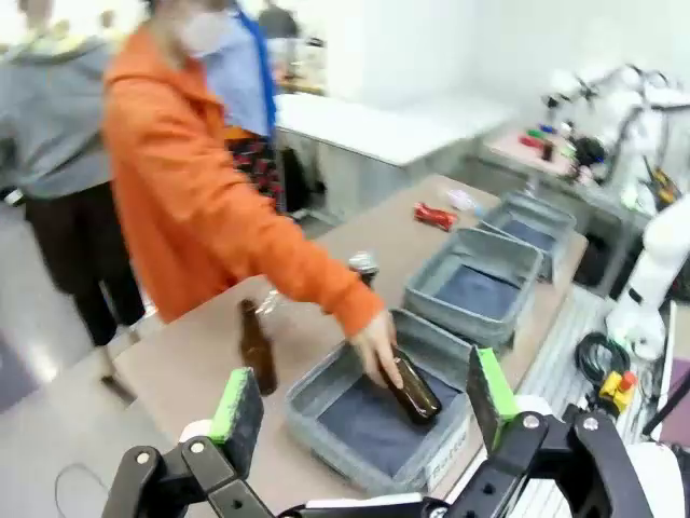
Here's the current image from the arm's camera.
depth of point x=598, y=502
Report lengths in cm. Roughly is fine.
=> 6 centimetres or so.
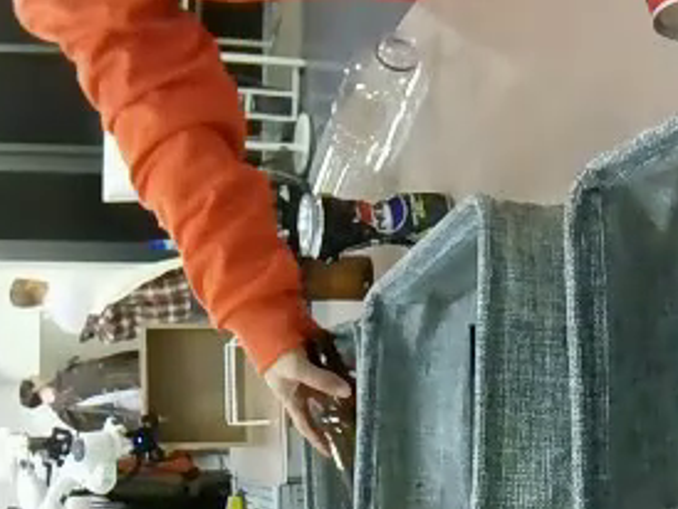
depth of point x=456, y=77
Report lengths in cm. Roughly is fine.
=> 78 centimetres or so.
